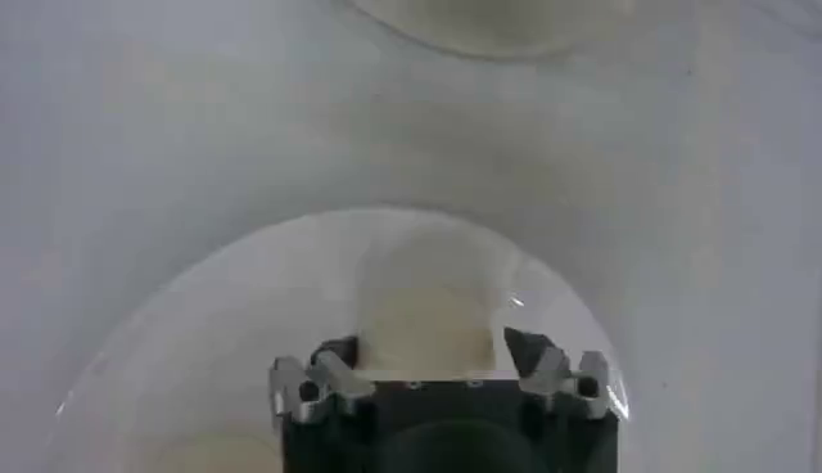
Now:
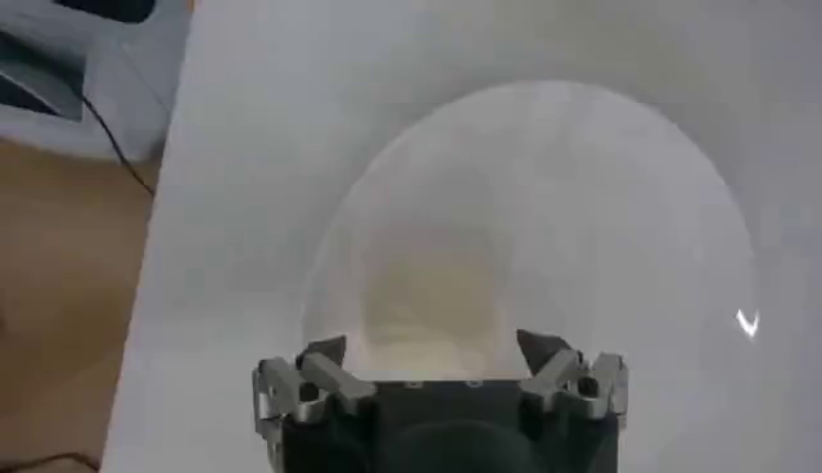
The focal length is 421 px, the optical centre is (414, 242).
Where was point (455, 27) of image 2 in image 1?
[235, 139]
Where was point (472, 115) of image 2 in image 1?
[258, 245]
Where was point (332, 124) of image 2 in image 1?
[75, 275]
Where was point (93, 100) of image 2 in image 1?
out of view
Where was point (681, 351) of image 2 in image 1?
out of view
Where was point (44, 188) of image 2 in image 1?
out of view
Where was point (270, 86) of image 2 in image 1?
out of view
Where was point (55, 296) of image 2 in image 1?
out of view
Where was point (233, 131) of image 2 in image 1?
out of view
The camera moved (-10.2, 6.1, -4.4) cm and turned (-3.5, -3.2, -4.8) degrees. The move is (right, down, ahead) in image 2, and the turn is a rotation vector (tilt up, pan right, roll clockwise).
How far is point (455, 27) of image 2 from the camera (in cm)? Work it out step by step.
Match in image 1: (235, 139)
Lens distortion: small
Corrected for the turn = (235, 139) rotated by (3.5, 3.2, 4.8) degrees = (269, 100)
Disparity in x = 269 - 455 = -186 px
Pixels from centre = 269 - 414 = -145 px
Depth = (focal length × move right - pixels from centre × move ahead) / disparity = (421 × (-10.2) - (-145) × (-4.4)) / (-186) = (-4294.2 - 638) / (-186) = -4932.2 / (-186) = 26.5 cm
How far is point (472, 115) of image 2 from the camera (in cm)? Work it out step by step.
Match in image 1: (258, 245)
Lens distortion: small
Corrected for the turn = (258, 245) rotated by (3.5, 3.2, 4.8) degrees = (285, 208)
Disparity in x = 285 - 472 = -187 px
Pixels from centre = 285 - 414 = -129 px
Depth = (focal length × move right - pixels from centre × move ahead) / disparity = (421 × (-10.2) - (-129) × (-4.4)) / (-187) = (-4294.2 - 567.6) / (-187) = -4861.8 / (-187) = 26.0 cm
